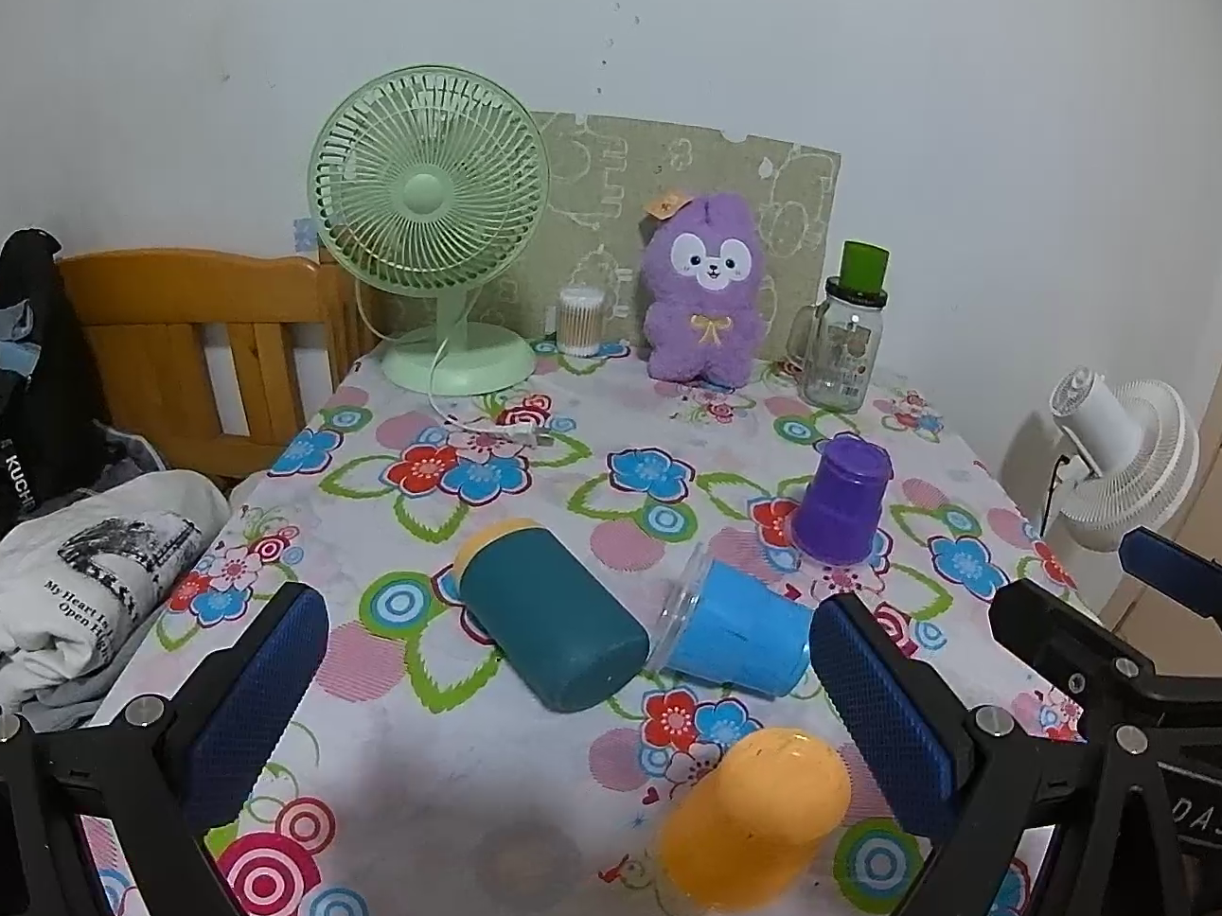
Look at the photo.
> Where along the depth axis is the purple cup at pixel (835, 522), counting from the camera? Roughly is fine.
Looks like 15in.
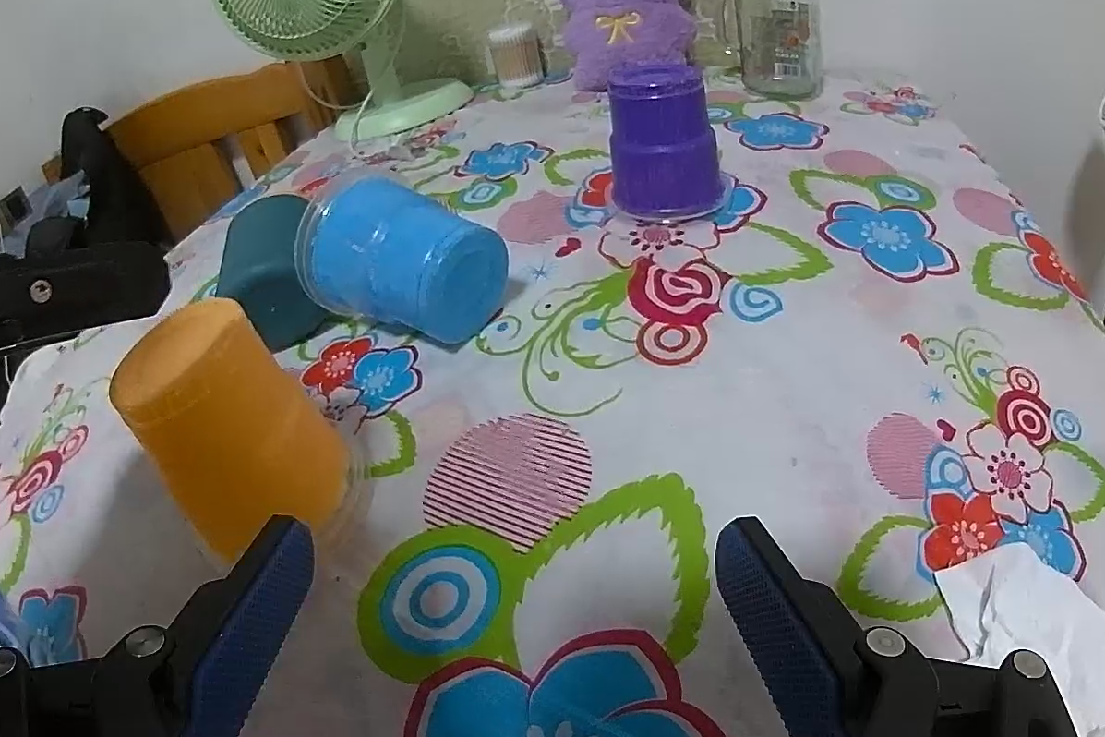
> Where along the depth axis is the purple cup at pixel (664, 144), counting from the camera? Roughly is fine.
Looks like 11in.
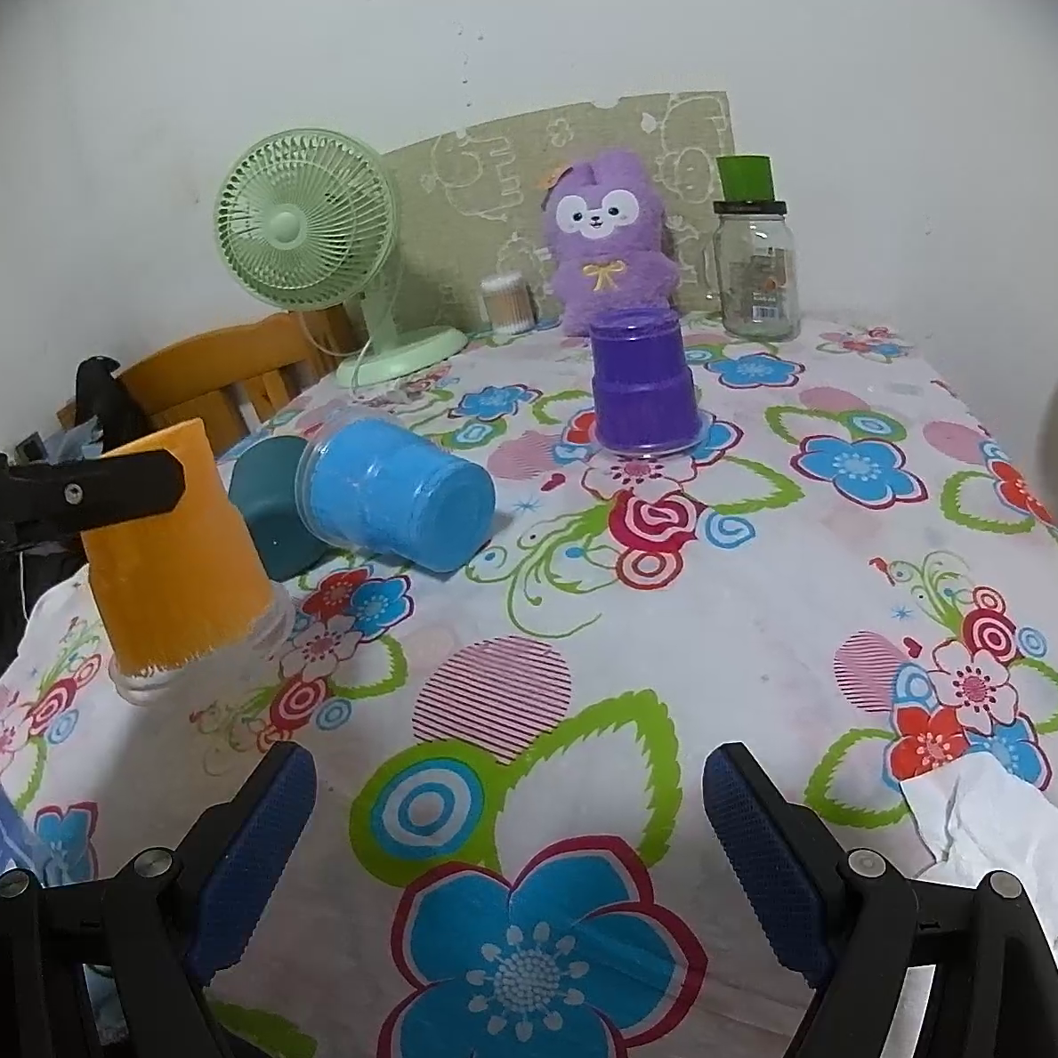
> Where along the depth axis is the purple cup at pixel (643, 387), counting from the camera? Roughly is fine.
Looks like 11in.
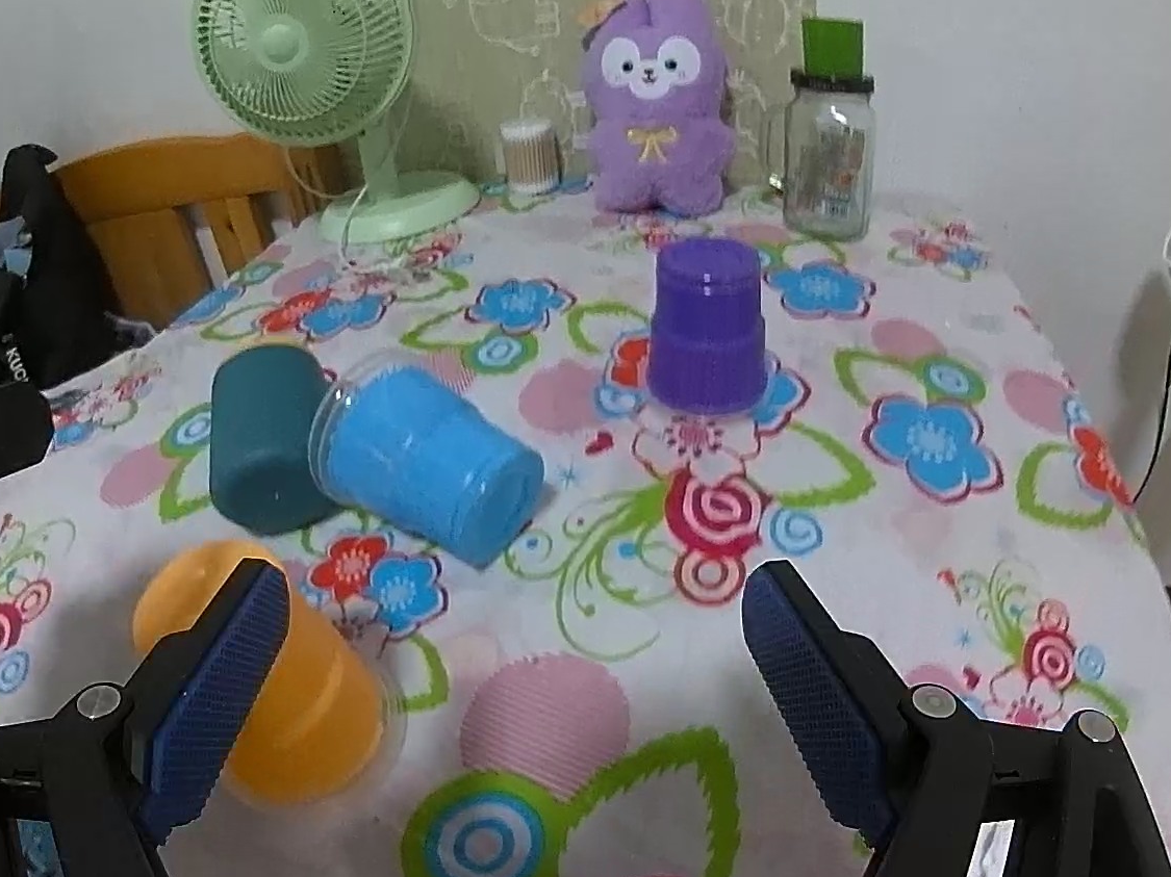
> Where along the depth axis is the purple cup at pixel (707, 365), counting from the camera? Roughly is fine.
Looks like 12in.
